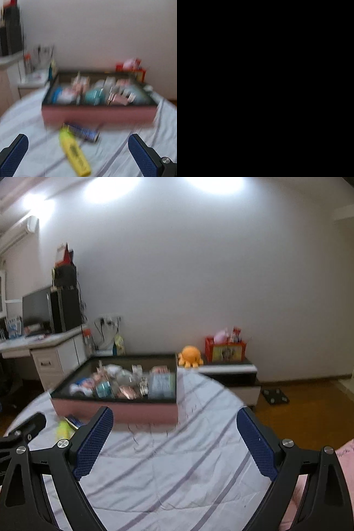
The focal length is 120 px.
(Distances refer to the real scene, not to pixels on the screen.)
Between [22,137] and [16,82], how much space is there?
1.171 meters

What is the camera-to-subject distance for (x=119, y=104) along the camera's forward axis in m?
0.251

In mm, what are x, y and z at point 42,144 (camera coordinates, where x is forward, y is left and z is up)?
(200, 86, -107)

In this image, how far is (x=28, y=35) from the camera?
1.211 metres

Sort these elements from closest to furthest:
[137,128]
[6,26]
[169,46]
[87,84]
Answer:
[137,128]
[87,84]
[6,26]
[169,46]

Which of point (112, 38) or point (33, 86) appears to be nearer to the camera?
point (33, 86)

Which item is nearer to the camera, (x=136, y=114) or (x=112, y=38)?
(x=136, y=114)

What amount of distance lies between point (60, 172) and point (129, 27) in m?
1.515

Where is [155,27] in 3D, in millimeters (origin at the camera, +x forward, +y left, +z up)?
(1261, -895, 815)

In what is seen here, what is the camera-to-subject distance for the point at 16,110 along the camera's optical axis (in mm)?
286

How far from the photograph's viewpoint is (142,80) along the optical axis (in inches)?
52.32

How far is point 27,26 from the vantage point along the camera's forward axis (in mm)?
1165

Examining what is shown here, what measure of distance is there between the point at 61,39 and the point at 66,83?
1.024m

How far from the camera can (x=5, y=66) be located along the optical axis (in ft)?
2.796

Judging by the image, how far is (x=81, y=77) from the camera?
450 mm

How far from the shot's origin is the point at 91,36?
51.02 inches

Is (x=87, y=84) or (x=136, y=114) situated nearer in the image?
(x=136, y=114)

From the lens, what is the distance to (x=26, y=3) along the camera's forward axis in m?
1.031

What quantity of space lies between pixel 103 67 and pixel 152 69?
0.711m

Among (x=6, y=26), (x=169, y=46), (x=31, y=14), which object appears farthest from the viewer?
(x=169, y=46)

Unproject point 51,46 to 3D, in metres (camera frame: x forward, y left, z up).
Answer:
(1.309, 0.417, 0.497)

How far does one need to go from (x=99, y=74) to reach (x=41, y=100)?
23.4cm

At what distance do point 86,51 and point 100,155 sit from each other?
1.299 meters
